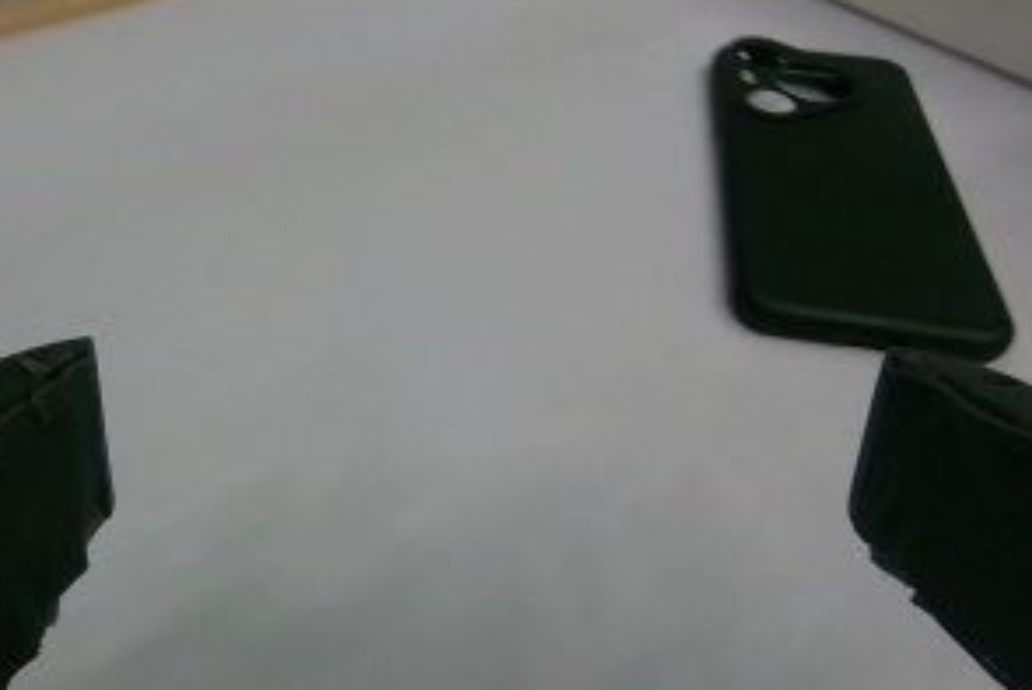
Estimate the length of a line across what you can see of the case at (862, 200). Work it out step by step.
Physical size ≈ 8.1 cm
Edges: (721, 214), (957, 192)
Size in pixels = √((957 - 721)² + (214 - 192)²) = 237 px
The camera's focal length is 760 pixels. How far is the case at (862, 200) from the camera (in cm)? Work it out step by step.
Depth = focal length × physical size / size in pixels = 760 × 8.1 / 237 = 26.0 cm
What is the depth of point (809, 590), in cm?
17.2
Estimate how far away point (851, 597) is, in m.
0.171
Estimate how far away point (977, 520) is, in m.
0.074
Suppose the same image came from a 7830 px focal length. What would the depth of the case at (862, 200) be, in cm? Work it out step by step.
Depth = focal length × physical size / size in pixels = 7830 × 8.1 / 237 = 267.6 cm
